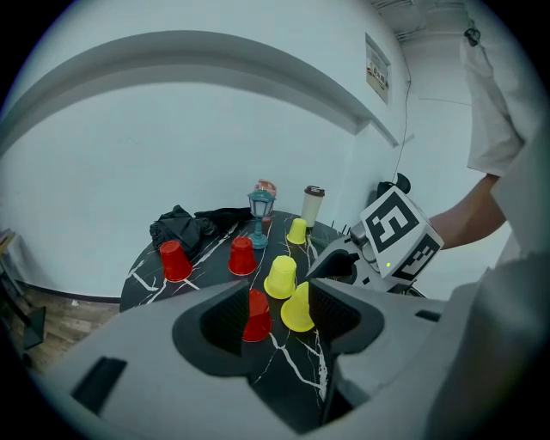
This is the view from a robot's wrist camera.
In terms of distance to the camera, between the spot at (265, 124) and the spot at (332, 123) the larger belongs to the spot at (332, 123).
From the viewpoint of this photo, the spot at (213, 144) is 50.9 centimetres away.
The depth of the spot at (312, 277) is 21.4 centimetres.
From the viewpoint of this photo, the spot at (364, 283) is 13.4 centimetres away.
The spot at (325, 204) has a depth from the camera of 101.0 centimetres.
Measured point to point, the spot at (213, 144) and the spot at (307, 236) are 58.2 centimetres apart.
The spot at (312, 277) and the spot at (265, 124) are 68.7 centimetres apart.
